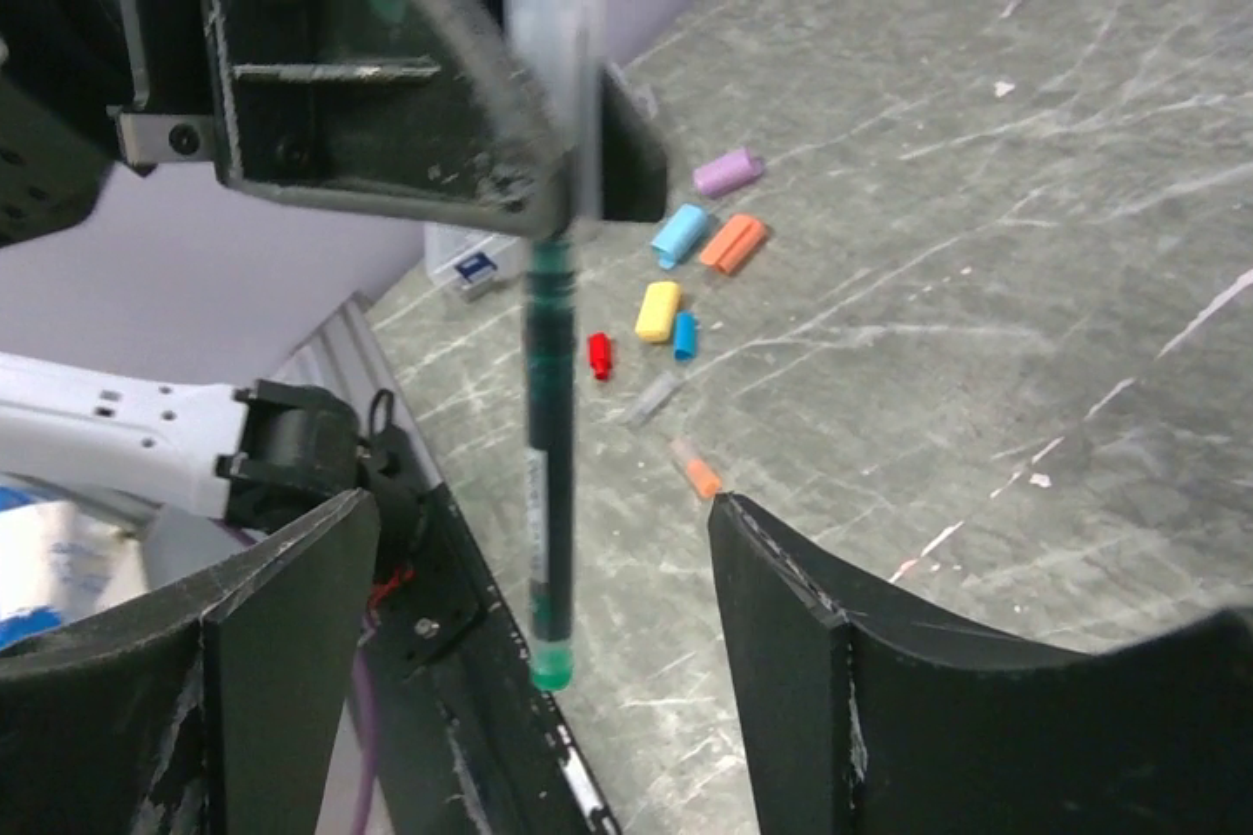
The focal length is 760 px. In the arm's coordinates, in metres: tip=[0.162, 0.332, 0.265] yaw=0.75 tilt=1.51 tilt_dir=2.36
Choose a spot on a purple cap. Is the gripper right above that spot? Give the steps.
Purple cap: pixel (723, 174)
Where the gripper would land: (877, 752)
Error right in the picture ≈ -0.015 m
Error up in the picture ≈ 0.370 m
Picture right, in the arm's axes = (cos(yaw), sin(yaw)) = (cos(0.75), sin(0.75)) = (0.732, 0.682)
Picture up, in the arm's axes = (-sin(yaw), cos(yaw)) = (-0.682, 0.732)
Move = error right × picture right + error up × picture up = -0.015 × (0.732, 0.682) + 0.370 × (-0.682, 0.732) = (-0.263, 0.261) m
Goal = tip + move = (0.162, 0.332) + (-0.263, 0.261) = (-0.101, 0.593) m
Distance to move = √((-0.263)² + 0.261²) = 0.371 m
Lined up (within 0.02 m)? 0.371 ≥ 0.02, so no
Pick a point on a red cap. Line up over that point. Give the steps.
Red cap: pixel (601, 352)
Where the gripper would land: (877, 752)
Error right in the picture ≈ -0.118 m
Error up in the picture ≈ 0.260 m
Picture right, in the arm's axes = (cos(yaw), sin(yaw)) = (cos(0.75), sin(0.75)) = (0.732, 0.682)
Picture up, in the arm's axes = (-sin(yaw), cos(yaw)) = (-0.682, 0.732)
Move = error right × picture right + error up × picture up = -0.118 × (0.732, 0.682) + 0.260 × (-0.682, 0.732) = (-0.264, 0.110) m
Goal = tip + move = (0.162, 0.332) + (-0.264, 0.110) = (-0.102, 0.442) m
Distance to move = √((-0.264)² + 0.110²) = 0.286 m
Lined up already (within 0.02 m)? 0.286 ≥ 0.02, so no
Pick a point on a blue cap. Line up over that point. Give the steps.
Blue cap: pixel (683, 233)
Where the gripper would land: (877, 752)
Error right in the picture ≈ -0.048 m
Error up in the picture ≈ 0.330 m
Picture right, in the arm's axes = (cos(yaw), sin(yaw)) = (cos(0.75), sin(0.75)) = (0.732, 0.682)
Picture up, in the arm's axes = (-sin(yaw), cos(yaw)) = (-0.682, 0.732)
Move = error right × picture right + error up × picture up = -0.048 × (0.732, 0.682) + 0.330 × (-0.682, 0.732) = (-0.260, 0.209) m
Goal = tip + move = (0.162, 0.332) + (-0.260, 0.209) = (-0.098, 0.541) m
Distance to move = √((-0.260)² + 0.209²) = 0.334 m
Lined up already (within 0.02 m)? 0.334 ≥ 0.02, so no
